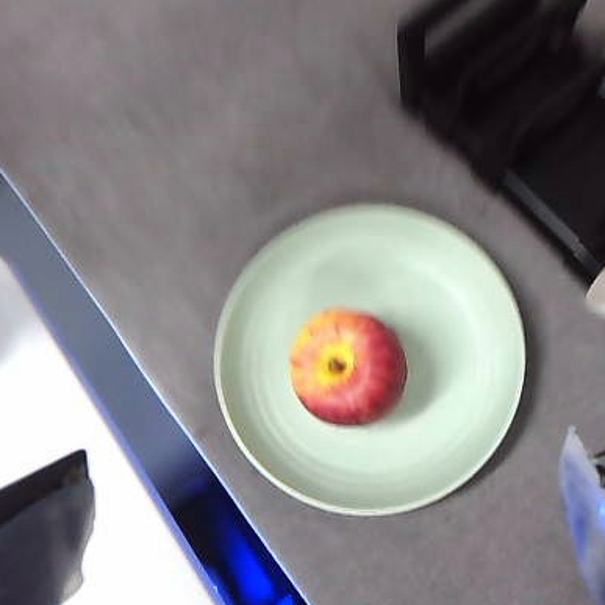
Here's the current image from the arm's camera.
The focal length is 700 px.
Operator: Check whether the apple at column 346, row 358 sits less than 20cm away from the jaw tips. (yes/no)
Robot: no
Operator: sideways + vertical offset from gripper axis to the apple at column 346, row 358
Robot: right: 0.8cm, down: 9.0cm
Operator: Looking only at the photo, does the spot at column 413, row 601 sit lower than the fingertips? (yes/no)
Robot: yes
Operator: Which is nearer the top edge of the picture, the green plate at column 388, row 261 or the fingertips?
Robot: the green plate at column 388, row 261
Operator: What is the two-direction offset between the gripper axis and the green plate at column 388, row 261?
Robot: right: 3.9cm, down: 5.7cm
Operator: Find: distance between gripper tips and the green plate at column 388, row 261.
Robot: 36.3cm
